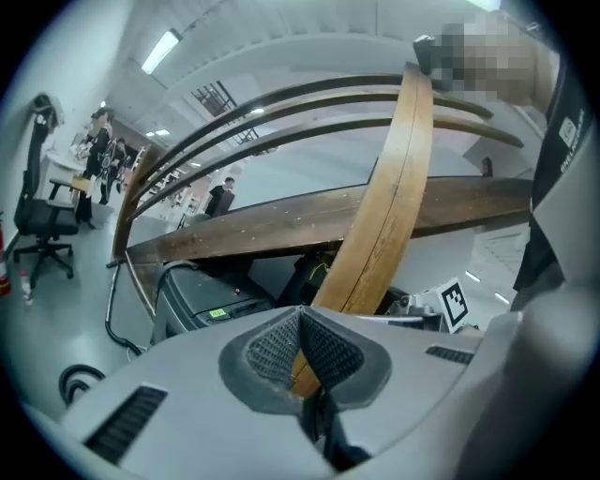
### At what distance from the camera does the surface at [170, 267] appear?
Approximately 0.563 metres.

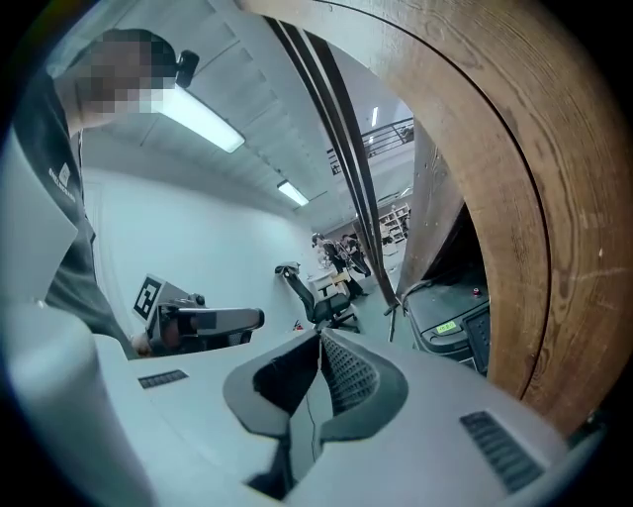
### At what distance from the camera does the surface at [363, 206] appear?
Approximately 1.089 metres.

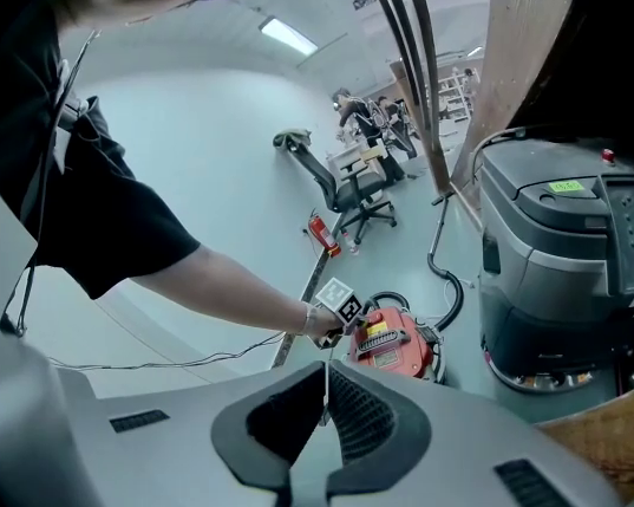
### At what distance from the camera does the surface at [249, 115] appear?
Approximately 1.334 metres.

